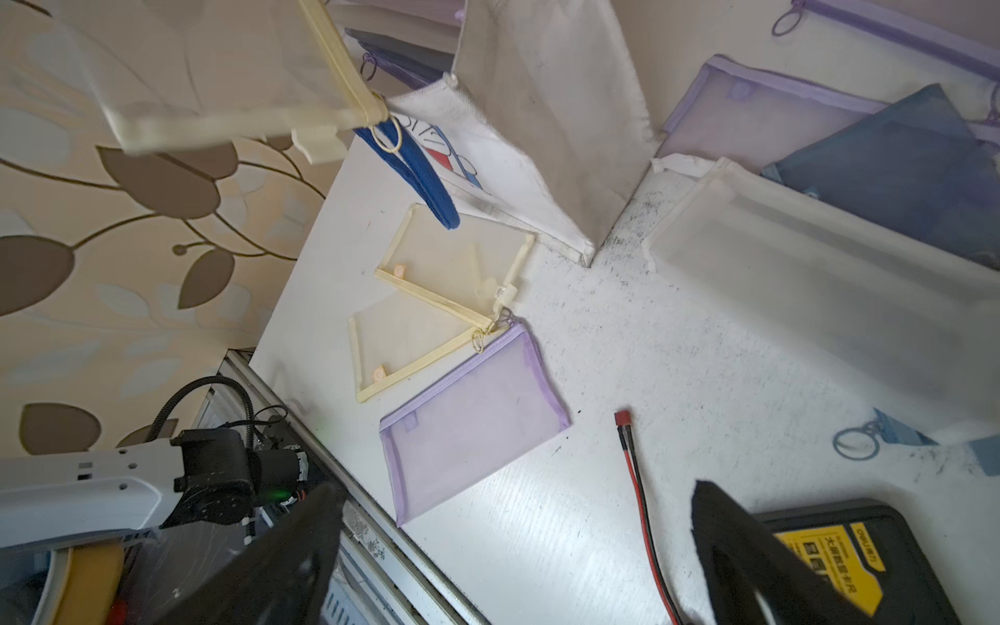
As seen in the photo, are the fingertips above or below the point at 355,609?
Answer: Above
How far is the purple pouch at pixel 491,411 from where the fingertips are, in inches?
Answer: 11.5 inches
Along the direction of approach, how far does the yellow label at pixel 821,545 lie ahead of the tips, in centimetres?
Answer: 7.7 centimetres
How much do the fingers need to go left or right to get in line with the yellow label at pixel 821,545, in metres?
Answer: Right by 0.201 metres
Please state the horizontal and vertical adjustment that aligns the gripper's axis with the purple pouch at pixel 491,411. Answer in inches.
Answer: Left by 0.8 inches, then down by 7.0 inches
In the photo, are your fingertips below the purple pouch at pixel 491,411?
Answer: Yes
